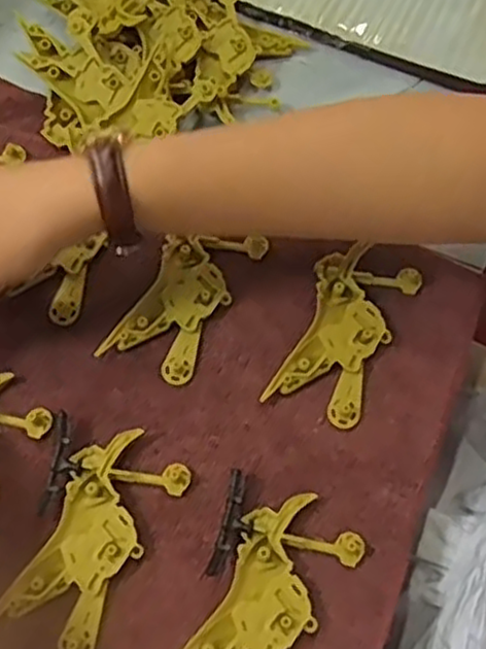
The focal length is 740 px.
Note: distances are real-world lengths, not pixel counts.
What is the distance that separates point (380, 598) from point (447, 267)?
0.177 metres

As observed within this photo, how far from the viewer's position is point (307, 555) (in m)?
0.357

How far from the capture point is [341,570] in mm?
356

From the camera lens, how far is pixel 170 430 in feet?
1.258

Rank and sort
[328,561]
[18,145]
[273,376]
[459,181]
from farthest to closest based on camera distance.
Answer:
[18,145], [273,376], [328,561], [459,181]

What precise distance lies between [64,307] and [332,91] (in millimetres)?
225

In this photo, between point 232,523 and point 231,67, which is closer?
point 232,523

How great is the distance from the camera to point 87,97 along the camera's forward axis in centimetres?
43.3

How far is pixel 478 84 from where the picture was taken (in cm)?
45.5

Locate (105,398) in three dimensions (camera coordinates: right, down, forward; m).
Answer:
(-0.071, 0.038, 0.389)

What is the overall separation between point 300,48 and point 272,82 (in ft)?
0.108

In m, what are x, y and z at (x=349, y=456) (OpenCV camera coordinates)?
(0.054, 0.066, 0.380)

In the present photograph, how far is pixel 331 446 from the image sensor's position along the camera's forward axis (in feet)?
1.253

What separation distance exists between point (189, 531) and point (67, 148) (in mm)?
231

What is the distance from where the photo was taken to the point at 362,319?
0.397 metres

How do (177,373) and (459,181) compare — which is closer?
(459,181)

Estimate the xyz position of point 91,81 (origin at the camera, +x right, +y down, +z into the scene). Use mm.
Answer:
(-91, -145, 433)

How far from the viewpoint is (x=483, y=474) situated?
0.455 m

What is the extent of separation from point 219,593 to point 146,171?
0.194 metres

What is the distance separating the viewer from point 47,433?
37.8 centimetres

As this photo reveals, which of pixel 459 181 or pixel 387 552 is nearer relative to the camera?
pixel 459 181

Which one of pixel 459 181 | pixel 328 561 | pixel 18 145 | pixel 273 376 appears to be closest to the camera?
pixel 459 181

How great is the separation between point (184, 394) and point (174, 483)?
4.7 cm
